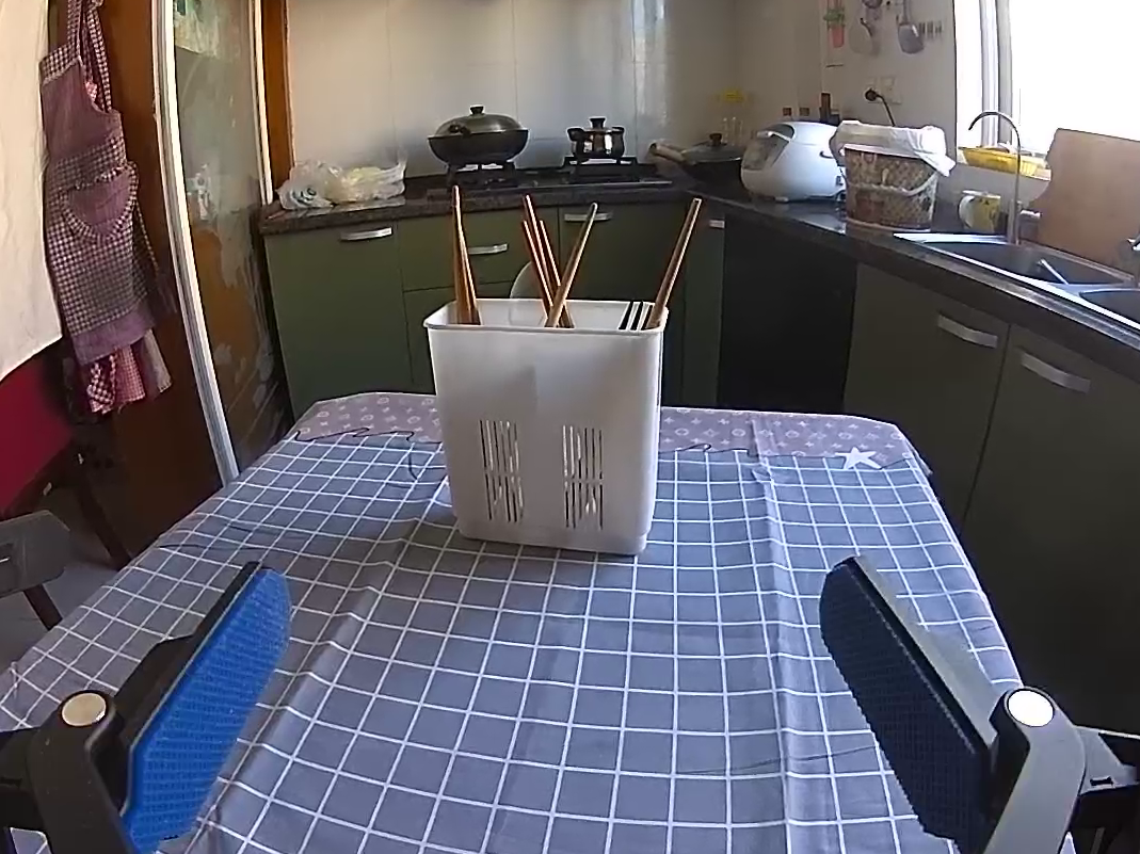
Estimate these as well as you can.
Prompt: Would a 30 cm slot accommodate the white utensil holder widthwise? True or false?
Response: True

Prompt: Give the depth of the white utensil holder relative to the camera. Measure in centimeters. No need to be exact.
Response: 40 cm from the camera.

